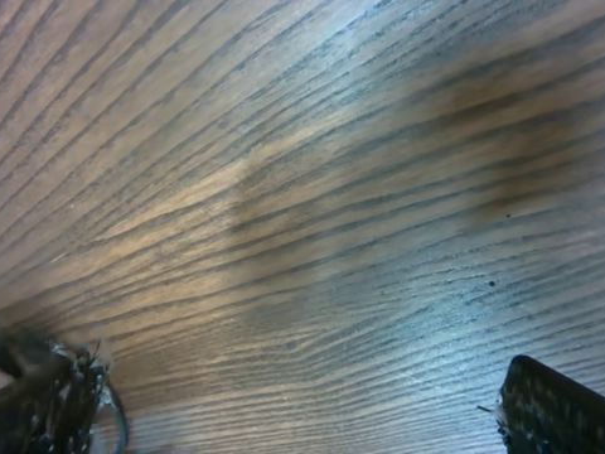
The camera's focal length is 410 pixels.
Query: How far is it from the spot at pixel (456, 397) over to the spot at pixel (484, 221), in centimetres? Roughly is fine. Number only.
Result: 7
Query: Relative to the camera, is the spot at pixel (405, 232) farther off than the spot at pixel (214, 332)?
Result: No.
Query: I'd like the distance from the camera to the spot at pixel (300, 238). (Unit: centimetres) Roughly is fine. Number only.
Result: 15
Query: Which of these is closer to the viewer: the spot at pixel (51, 208) or the spot at pixel (397, 286)?
Result: spot at pixel (397, 286)
Query: distance from camera to the spot at pixel (456, 397), in centimetres? Roughly is fine. Number only.
Result: 15
